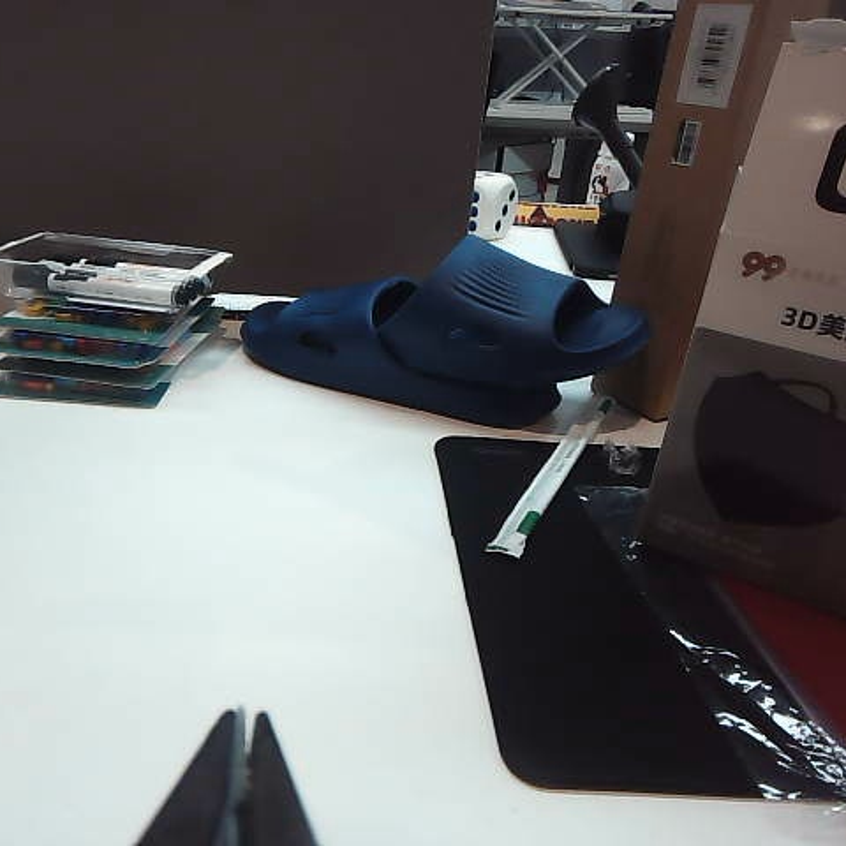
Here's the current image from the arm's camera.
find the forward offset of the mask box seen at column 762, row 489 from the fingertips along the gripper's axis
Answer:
25.3 cm.
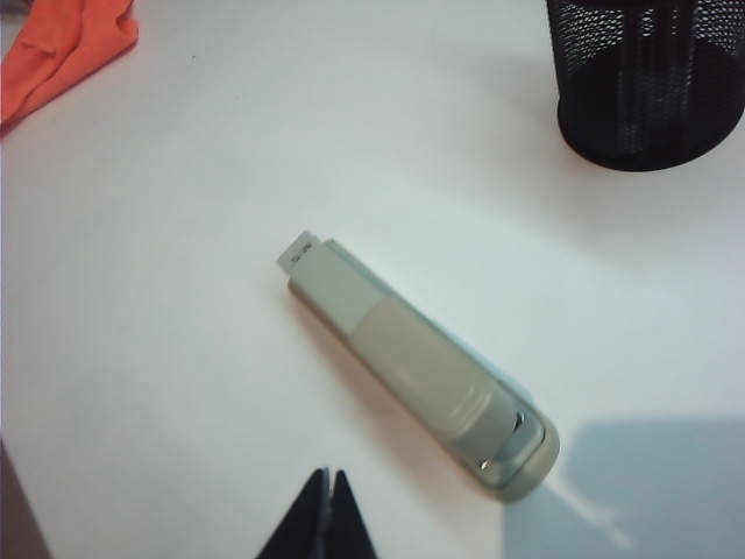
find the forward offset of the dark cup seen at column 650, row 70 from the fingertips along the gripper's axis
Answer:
16.5 cm.
